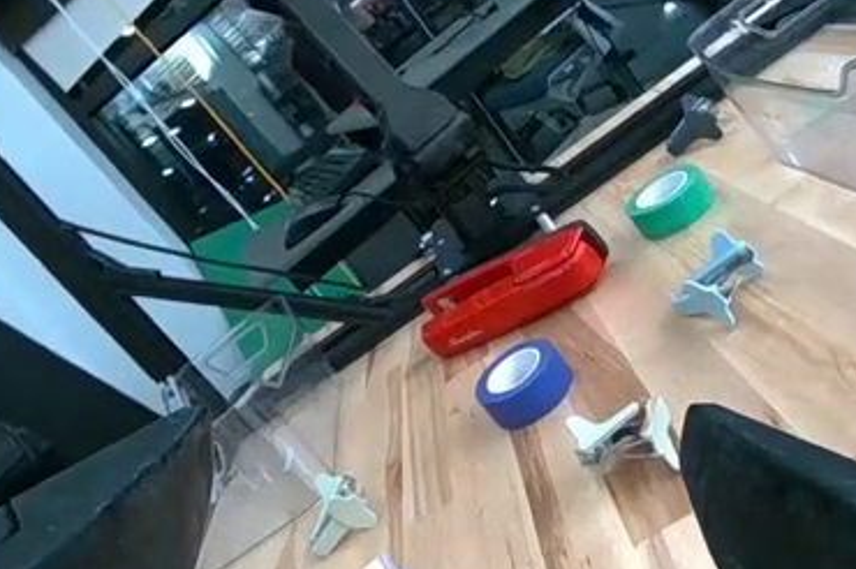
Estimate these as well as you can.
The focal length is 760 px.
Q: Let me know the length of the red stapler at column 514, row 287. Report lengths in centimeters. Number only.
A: 17.0
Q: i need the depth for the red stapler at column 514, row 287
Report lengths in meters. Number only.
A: 0.597
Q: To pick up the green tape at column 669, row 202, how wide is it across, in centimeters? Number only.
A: 6.1
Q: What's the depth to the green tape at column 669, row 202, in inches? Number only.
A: 21.7
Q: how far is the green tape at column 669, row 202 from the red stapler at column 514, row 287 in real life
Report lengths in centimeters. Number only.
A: 13.1
